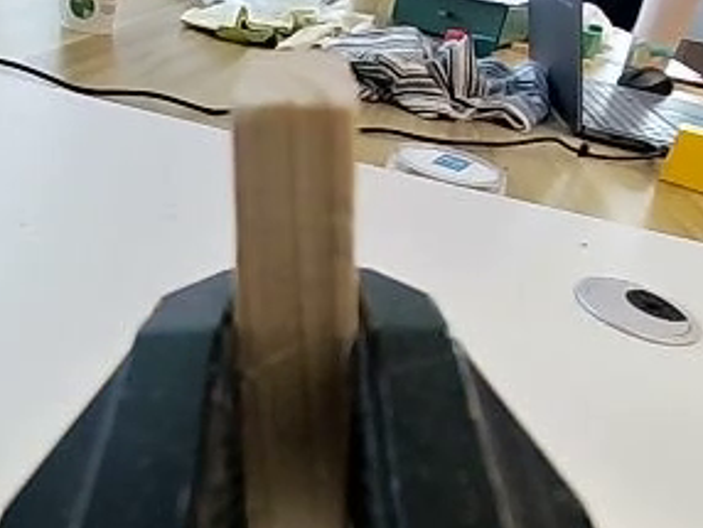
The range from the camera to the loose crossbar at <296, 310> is 0.076 m.
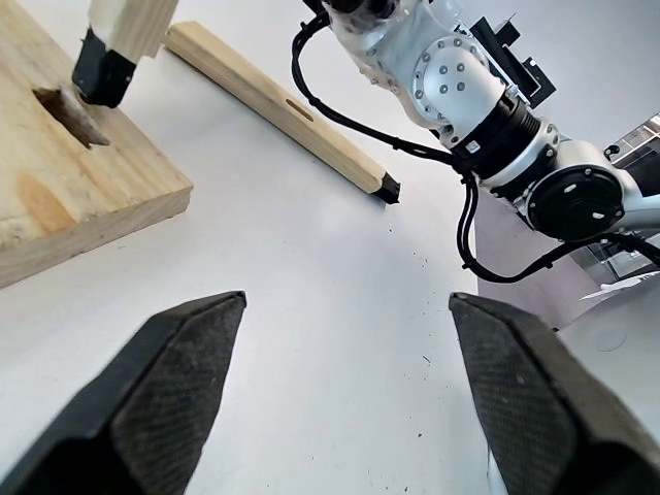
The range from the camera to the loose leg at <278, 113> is 0.286 m.
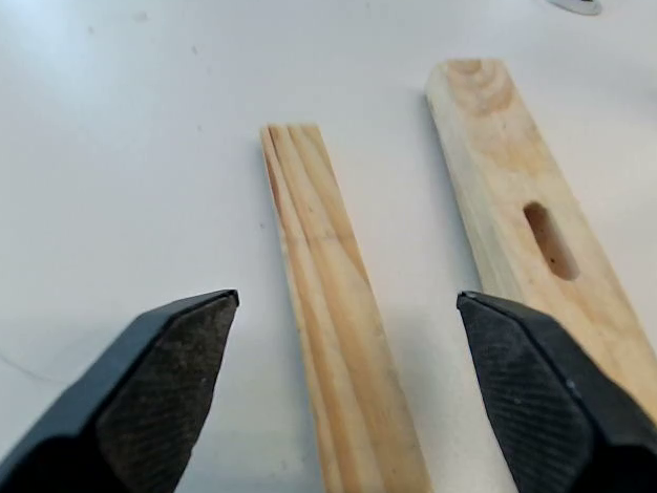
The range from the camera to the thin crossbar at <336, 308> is 0.103 m.
